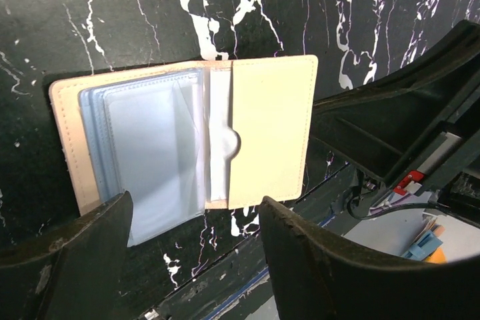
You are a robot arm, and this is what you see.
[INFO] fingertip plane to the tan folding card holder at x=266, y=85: 0.064 m
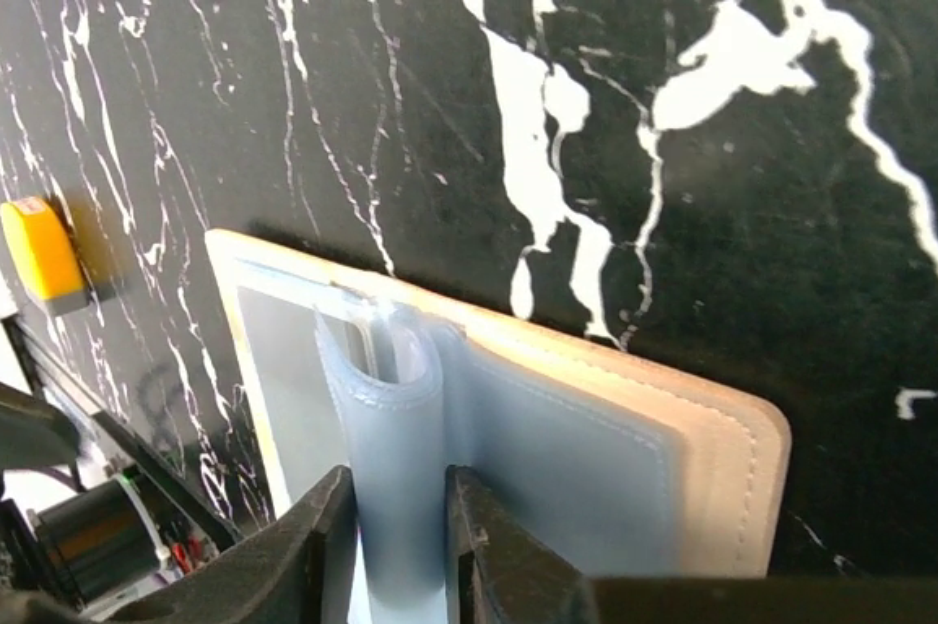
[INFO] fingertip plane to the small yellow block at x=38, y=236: 0.194 m
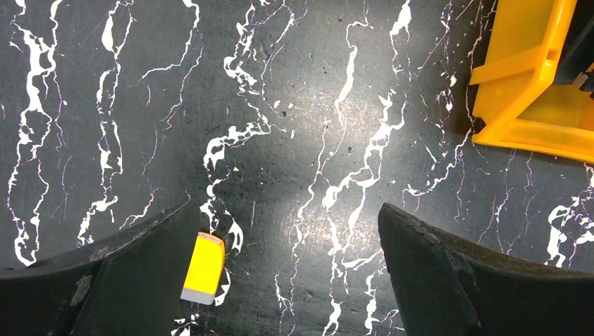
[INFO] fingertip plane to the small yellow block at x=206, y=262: 0.017 m
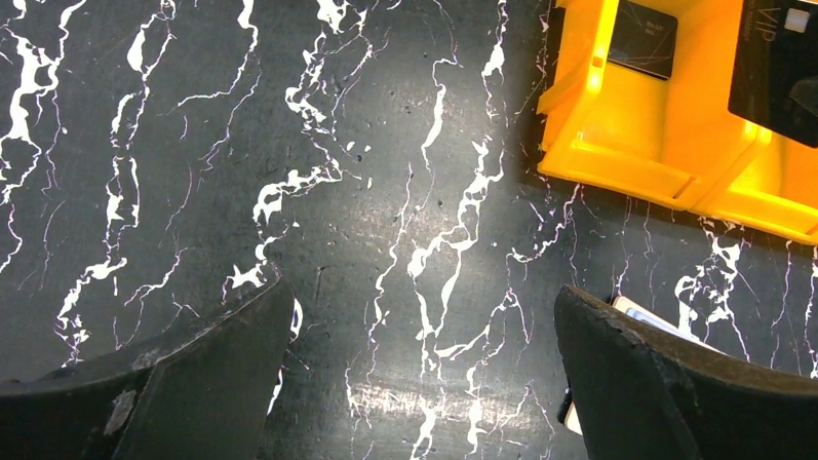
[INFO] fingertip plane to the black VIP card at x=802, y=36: 0.123 m
